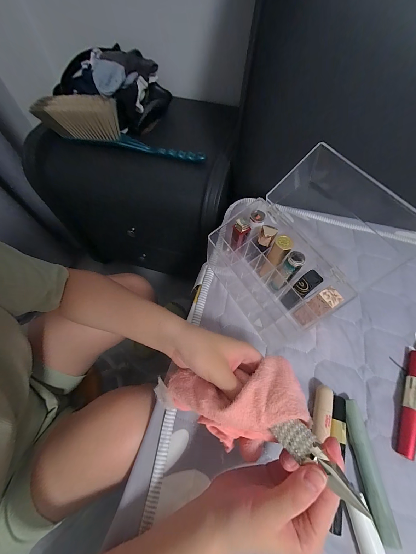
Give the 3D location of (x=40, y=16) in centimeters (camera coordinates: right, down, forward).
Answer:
(-48.9, -76.2, 63.3)

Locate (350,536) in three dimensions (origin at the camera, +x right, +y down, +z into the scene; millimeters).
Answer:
(149, 273, 228)

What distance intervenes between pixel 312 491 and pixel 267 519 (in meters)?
0.042

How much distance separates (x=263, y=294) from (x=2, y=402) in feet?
1.199

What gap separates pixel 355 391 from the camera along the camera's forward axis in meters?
0.287

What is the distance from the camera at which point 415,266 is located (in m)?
0.381

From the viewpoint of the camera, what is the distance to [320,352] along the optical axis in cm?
30.5

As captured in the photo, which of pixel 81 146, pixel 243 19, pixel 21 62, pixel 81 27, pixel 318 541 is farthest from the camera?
pixel 21 62

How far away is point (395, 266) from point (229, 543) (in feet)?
1.443

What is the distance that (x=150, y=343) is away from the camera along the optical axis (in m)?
0.258

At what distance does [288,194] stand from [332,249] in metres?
0.159

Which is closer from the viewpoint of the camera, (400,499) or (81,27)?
(400,499)

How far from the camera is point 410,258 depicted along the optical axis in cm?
39.0

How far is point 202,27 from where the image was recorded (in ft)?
1.407

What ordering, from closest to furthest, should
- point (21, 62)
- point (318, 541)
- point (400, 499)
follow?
point (318, 541) → point (400, 499) → point (21, 62)

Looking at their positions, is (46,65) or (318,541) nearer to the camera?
(318,541)

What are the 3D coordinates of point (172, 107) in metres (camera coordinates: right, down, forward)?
(-0.097, -0.468, 0.599)

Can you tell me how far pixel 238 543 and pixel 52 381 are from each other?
0.418m

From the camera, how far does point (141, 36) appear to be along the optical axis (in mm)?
546

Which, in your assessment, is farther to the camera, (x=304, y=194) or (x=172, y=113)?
(x=172, y=113)

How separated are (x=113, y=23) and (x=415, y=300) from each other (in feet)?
3.050

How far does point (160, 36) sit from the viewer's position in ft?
1.654

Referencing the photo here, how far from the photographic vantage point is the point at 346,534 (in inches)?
8.96
